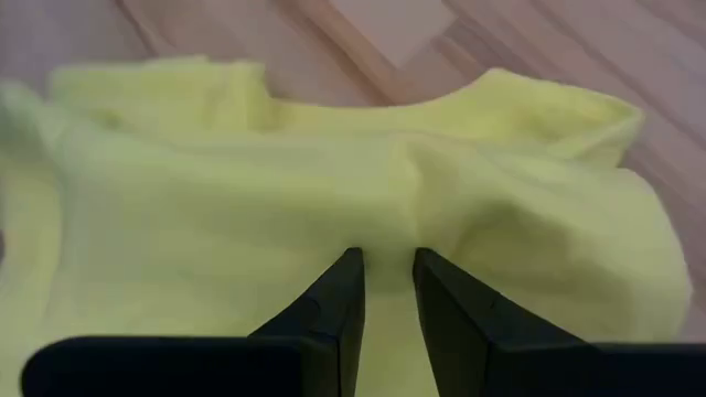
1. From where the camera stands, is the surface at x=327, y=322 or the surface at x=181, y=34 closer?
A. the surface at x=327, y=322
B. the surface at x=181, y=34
A
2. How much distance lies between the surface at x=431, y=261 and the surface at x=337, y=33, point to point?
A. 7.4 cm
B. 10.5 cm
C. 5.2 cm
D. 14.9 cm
D
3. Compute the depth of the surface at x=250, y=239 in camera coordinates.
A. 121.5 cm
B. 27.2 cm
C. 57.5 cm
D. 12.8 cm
D
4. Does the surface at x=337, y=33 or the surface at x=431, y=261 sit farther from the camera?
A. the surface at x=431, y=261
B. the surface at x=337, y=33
B
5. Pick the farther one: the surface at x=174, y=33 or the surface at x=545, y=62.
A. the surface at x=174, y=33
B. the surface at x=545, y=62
A
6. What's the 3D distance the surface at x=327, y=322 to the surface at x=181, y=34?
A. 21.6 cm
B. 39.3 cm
A
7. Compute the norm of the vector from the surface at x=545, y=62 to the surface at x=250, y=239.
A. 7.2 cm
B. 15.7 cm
B
